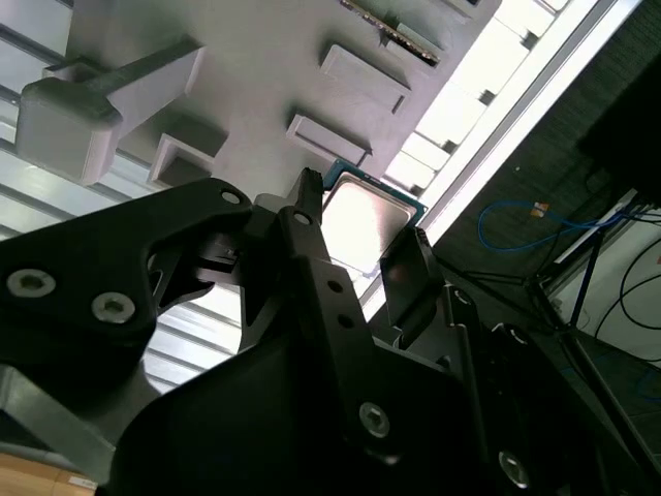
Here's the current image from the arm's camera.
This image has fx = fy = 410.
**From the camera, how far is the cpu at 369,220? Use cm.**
The camera is 15.0 centimeters from the cpu at 369,220.

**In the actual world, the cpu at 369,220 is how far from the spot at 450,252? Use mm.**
Around 1280 millimeters.

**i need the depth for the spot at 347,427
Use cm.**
Looks like 6.2 centimeters.

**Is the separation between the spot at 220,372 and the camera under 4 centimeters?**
no

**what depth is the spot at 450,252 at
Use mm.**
The spot at 450,252 sits about 1368 millimeters away.

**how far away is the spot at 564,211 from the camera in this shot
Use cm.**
Somewhere near 126.1 centimeters.

